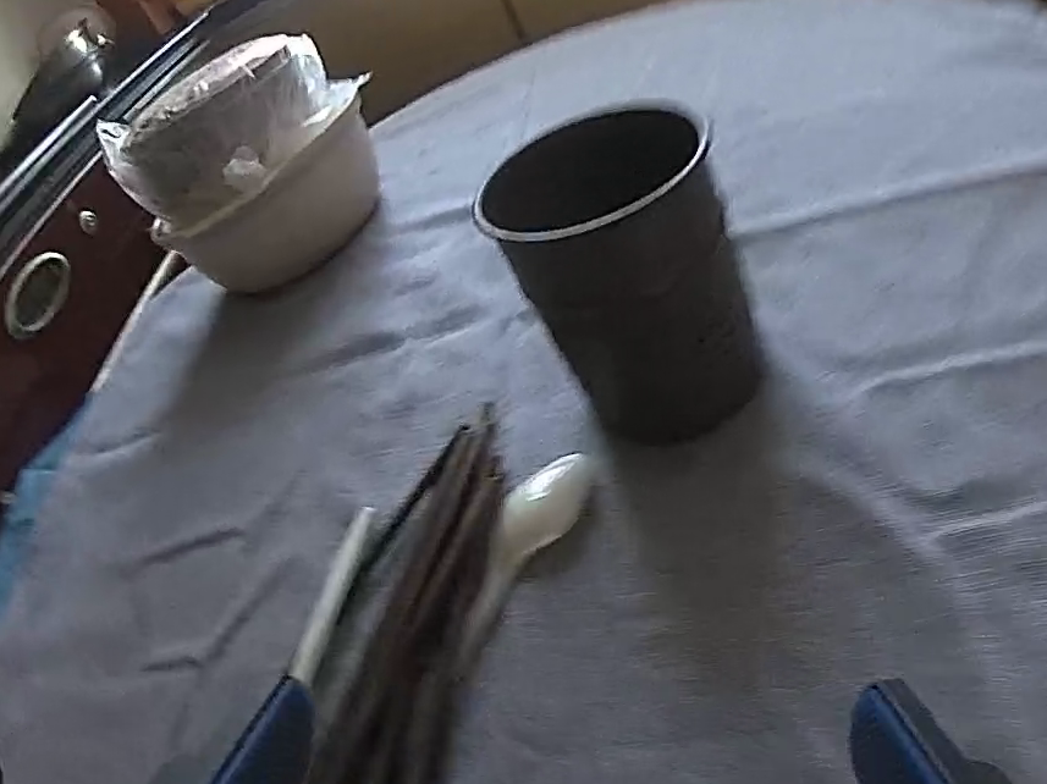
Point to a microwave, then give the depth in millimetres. Microwave not visible.
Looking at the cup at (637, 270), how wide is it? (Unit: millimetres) 71 mm.
